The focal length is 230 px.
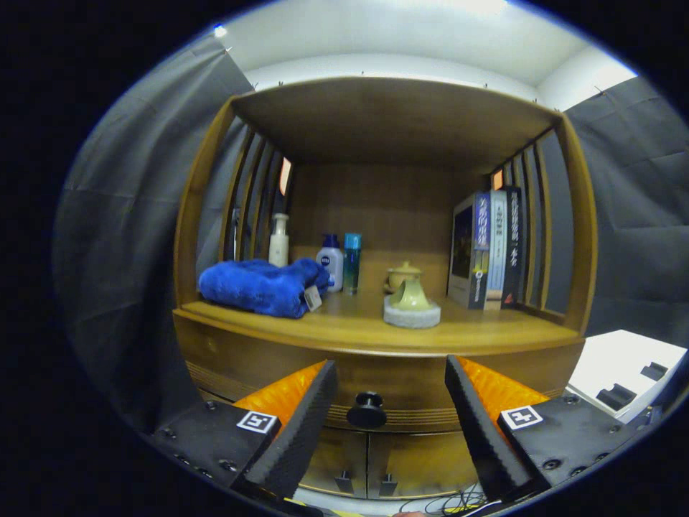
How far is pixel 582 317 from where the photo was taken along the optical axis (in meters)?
0.172

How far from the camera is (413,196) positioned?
1.879 ft

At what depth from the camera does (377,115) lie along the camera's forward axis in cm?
36.3

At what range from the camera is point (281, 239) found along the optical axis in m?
0.545

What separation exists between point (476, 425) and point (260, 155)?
0.577 meters

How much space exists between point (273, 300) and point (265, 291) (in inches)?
0.66

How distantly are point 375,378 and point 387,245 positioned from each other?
42.2 cm

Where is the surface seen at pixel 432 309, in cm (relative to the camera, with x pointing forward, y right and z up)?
(27.9, 11.1, -7.5)

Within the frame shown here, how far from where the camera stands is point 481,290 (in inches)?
14.41

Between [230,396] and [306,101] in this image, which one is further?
[306,101]

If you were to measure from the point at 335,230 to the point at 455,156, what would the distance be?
0.374m

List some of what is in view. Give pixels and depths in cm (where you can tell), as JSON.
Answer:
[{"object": "white pump bottle", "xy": [278, 240], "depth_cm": 54.2}, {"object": "countertop", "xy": [357, 327], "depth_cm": 27.5}, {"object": "teal can", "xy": [352, 262], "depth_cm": 52.4}, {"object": "small pale teapot", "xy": [402, 275]}, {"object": "folded blue towel", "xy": [260, 285], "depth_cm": 30.0}, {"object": "white box", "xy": [626, 370]}]

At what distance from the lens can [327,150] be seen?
21.17 inches

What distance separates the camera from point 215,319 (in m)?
0.270

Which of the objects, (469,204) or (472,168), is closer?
(469,204)

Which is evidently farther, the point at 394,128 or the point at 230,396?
the point at 394,128

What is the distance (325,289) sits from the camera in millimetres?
429

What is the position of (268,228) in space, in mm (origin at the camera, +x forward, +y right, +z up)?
(546, -185, 82)
